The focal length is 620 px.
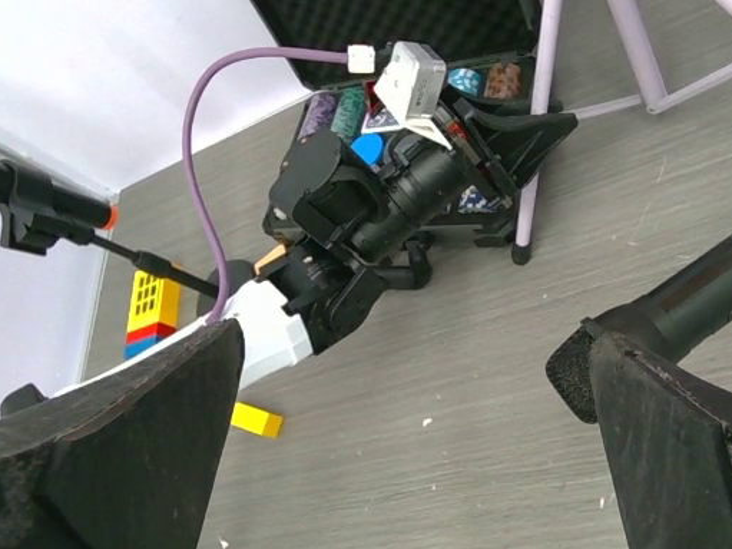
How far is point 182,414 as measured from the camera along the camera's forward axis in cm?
11.8

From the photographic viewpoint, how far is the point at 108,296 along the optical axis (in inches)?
40.40

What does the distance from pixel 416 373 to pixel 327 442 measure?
126 mm

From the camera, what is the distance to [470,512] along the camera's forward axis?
1.831 feet

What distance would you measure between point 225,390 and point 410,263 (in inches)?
20.59

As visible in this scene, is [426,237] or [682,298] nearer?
[682,298]

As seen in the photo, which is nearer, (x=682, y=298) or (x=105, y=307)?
(x=682, y=298)

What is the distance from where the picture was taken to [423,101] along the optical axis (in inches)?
16.97

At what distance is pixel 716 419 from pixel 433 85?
1.231 ft

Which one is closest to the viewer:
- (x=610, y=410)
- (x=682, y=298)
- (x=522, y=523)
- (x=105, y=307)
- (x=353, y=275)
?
(x=610, y=410)

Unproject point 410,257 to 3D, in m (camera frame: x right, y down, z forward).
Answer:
(0.048, -0.018, 0.655)

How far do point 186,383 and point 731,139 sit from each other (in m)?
0.580

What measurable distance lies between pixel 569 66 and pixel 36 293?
0.890 m

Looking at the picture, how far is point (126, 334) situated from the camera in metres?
0.958

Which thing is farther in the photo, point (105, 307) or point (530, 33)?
point (105, 307)

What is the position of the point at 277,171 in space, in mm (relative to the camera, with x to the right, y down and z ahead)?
(-124, -148, 900)

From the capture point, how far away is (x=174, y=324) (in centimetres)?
89.7

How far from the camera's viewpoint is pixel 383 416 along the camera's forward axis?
0.649 meters

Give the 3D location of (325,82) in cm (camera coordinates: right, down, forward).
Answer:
(-5.1, -25.1, 81.5)

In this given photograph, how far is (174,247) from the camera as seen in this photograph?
0.977 m

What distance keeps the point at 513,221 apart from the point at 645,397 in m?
0.501

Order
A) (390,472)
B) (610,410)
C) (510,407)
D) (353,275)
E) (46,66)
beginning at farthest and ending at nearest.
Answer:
1. (46,66)
2. (390,472)
3. (510,407)
4. (353,275)
5. (610,410)

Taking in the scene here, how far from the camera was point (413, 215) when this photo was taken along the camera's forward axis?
0.487 metres
